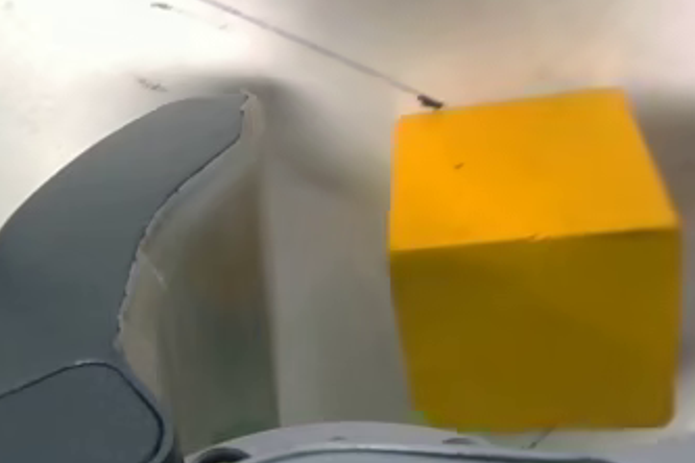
(1) Camera stays still; the yellow cube at pixel [537, 251] moves. Right or left to be horizontally centred?
Solution: left
(2) From what you can see, is the yellow cube at pixel [537, 251] too wide to fit between fingers opened to 2 cm?
Solution: yes
